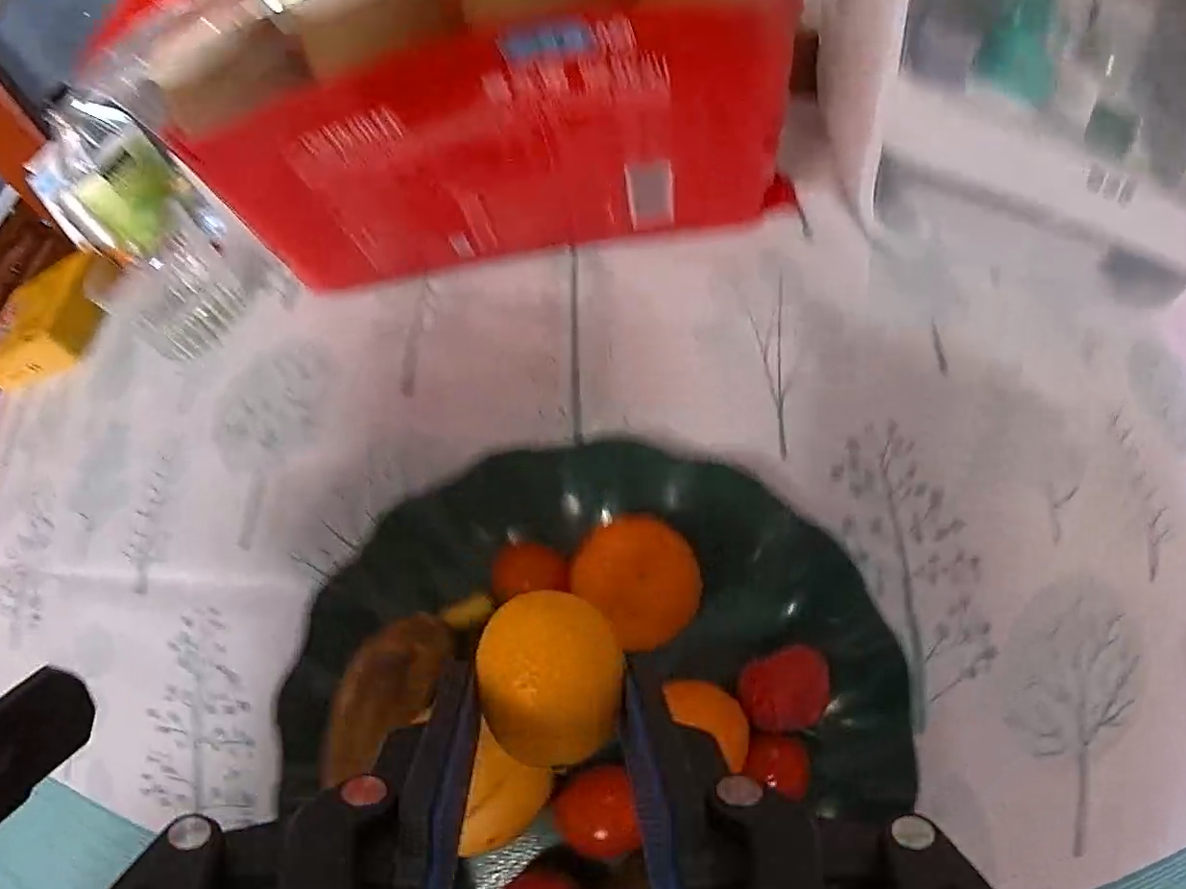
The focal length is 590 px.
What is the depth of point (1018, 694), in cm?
17.7
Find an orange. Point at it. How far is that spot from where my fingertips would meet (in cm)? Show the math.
Where the fingertips would meet: at (553, 687), depth ≈ 12.9 cm
Orange: at (634, 564), depth ≈ 19.0 cm
Ahead = object depth − fingertip depth = 19.0 − 12.9 = 6.1 cm
Right of the fingertips ≈ 2.7 cm
Down from the fingertips ≈ -2.4 cm
Distance = √(ahead² + right² + down²) = √(6.1² + 2.7² + (-2.4)²) = 7.1 cm
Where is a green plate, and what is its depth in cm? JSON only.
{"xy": [778, 578], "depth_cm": 19.8}
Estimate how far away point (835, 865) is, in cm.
6.4
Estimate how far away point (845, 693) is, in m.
0.18
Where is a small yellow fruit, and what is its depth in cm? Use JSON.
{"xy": [548, 656], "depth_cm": 10.8}
